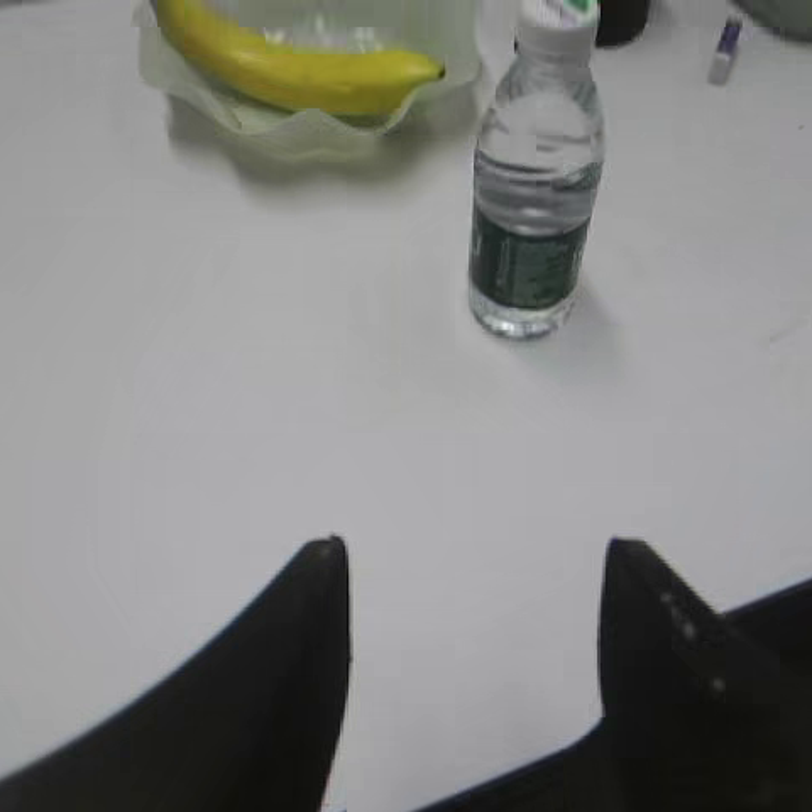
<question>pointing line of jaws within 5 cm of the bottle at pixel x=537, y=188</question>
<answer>yes</answer>
